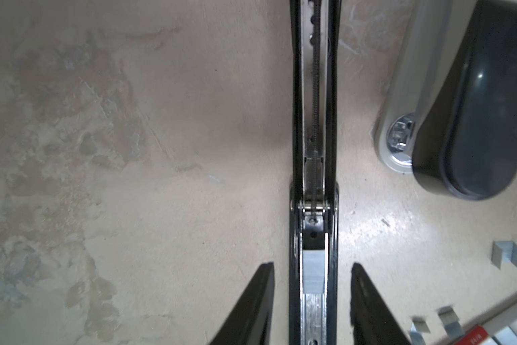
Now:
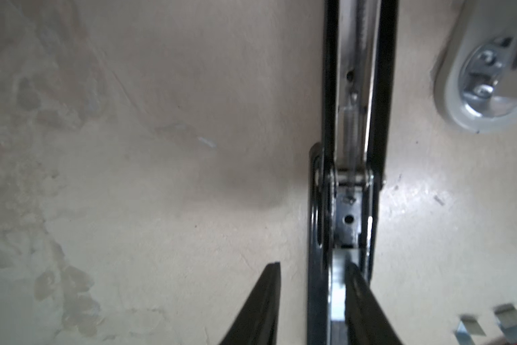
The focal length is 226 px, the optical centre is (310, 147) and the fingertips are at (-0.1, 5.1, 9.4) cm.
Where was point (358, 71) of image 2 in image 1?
[317, 136]
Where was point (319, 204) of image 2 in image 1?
[295, 224]
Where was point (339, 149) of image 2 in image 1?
[306, 186]
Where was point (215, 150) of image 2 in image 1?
[221, 184]
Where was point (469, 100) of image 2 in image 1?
[394, 152]
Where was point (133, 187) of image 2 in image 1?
[157, 212]
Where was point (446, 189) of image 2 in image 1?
[390, 213]
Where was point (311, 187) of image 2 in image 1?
[290, 212]
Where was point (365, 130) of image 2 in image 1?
[322, 173]
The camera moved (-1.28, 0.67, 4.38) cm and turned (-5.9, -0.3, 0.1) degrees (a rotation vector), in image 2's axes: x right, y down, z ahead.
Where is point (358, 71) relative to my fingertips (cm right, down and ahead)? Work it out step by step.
Same point in image 1: (317, 136)
Lens distortion: small
Without the rotation = (317, 136) rotated by (5.9, 0.3, -0.1) degrees = (318, 112)
Shift in y = 112 - 71 = 41 px
Pixels from centre = 112 - 147 = -35 px
Depth = (focal length × move down - pixels from centre × move ahead) / shift = (226 × 0.67 - (-35) × 4.38) / 41 = (151.42 - (-153.3)) / 41 = 304.72 / 41 = 7.4 cm
Right of the camera ≈ 1.6 cm
Down from the camera ≈ -2.3 cm
From the fingertips = (right, down, depth) - fingertips = (1.6, -2.3, 7.4) - (-0.1, 5.1, 9.4) = (1.7, -7.4, -2.0) cm
Between the fingers? no
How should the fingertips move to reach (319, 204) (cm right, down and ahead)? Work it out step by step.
Same point in image 1: (295, 224)
Lens distortion: small
Without the rotation = (295, 224) rotated by (5.9, 0.3, -0.1) degrees = (297, 199)
Shift in x = 297 - 319 = -22 px
Pixels from centre = 297 - 310 = -13 px
Depth = (focal length × move right - pixels from centre × move ahead) / shift = (226 × (-1.28) - (-13) × 4.38) / (-22) = (-289.28 - (-56.94)) / (-22) = -232.34 / (-22) = 10.6 cm
Right of the camera ≈ 0.4 cm
Down from the camera ≈ 2.5 cm
From the fingertips = (right, down, depth) - fingertips = (0.4, 2.5, 10.6) - (-0.1, 5.1, 9.4) = (0.5, -2.6, 1.2) cm
Between the fingers? no
